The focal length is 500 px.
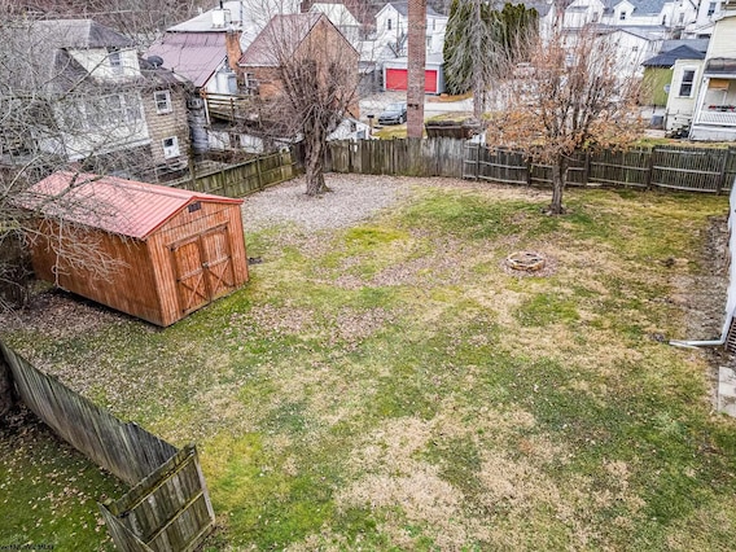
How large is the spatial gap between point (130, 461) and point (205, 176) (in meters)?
13.9

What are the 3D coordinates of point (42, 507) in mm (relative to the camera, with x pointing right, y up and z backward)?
(-4978, -3537, -7786)

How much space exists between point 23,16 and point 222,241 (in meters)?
5.82

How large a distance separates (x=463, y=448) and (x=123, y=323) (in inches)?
341

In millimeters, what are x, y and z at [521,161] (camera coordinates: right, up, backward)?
(6633, 4949, -21316)

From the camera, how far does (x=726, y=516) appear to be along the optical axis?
22.1 ft

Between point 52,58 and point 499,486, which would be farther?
point 52,58

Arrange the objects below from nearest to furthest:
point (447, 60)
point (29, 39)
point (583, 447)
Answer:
point (583, 447) → point (29, 39) → point (447, 60)

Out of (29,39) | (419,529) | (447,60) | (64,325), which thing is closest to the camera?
(419,529)

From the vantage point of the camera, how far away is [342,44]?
2015 cm

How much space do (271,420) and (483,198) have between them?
14.3 metres

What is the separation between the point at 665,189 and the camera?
19.6 meters

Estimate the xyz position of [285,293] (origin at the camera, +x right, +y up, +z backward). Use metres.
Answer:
(-2.18, -0.46, -13.33)

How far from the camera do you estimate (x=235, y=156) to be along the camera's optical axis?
25.0 metres

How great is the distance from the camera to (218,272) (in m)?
12.9

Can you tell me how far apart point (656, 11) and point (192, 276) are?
222 ft

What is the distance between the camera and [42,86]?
8.69 metres

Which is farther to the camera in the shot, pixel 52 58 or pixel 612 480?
pixel 52 58

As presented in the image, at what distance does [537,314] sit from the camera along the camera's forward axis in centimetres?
1188

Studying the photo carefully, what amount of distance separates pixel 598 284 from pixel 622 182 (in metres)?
9.20

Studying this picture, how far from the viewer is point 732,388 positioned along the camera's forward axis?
903cm

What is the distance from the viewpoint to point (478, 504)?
7.16 meters

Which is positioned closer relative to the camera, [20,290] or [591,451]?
[591,451]
